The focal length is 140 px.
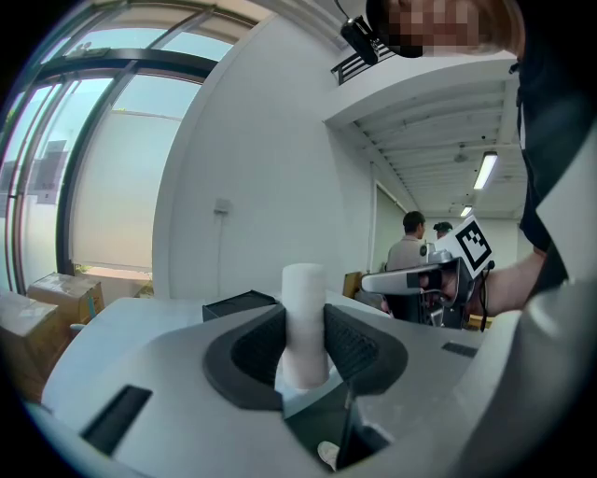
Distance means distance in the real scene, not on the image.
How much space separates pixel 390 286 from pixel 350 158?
1.880m

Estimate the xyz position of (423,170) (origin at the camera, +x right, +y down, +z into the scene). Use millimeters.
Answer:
(2275, -1259, 1968)

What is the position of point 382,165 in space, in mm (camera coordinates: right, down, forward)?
(1387, -1220, 2016)

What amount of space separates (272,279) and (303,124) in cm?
141.3

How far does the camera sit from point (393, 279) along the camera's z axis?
0.162m

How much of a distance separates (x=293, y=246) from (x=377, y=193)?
7.020ft

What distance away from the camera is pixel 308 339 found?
0.102 metres

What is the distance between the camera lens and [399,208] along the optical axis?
335.9cm

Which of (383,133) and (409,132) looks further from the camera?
(383,133)

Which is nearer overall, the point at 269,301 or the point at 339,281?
the point at 269,301

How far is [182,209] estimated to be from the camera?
2.104 feet

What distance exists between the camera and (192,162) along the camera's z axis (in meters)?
0.646

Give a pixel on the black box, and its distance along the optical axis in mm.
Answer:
(238, 304), 497 mm

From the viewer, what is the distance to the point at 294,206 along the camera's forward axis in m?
1.115

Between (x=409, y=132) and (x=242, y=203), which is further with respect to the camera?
(x=409, y=132)

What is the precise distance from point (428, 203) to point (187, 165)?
5375mm

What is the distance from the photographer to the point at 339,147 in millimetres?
1457

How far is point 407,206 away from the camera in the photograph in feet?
11.878
